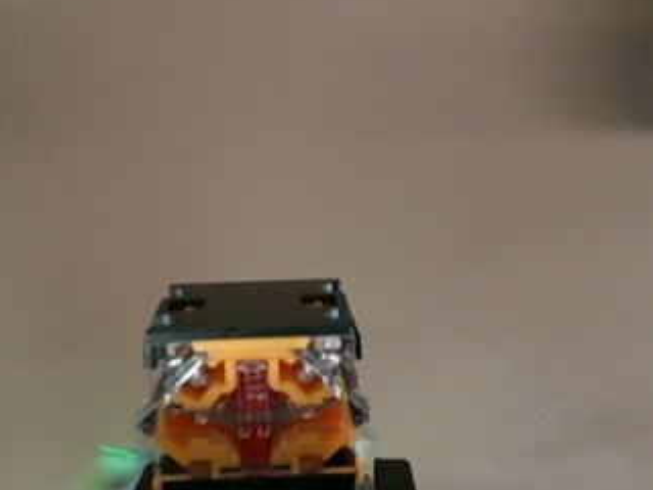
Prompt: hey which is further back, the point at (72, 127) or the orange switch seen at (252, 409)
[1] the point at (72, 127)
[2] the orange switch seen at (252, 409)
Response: 1

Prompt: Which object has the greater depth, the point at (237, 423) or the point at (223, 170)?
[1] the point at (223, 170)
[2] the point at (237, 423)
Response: 1

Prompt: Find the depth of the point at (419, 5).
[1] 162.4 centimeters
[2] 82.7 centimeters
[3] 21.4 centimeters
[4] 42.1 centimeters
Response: 4

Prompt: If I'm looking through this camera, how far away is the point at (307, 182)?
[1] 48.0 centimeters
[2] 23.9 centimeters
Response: 1

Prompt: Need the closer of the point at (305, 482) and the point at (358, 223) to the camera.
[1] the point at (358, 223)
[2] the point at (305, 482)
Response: 2

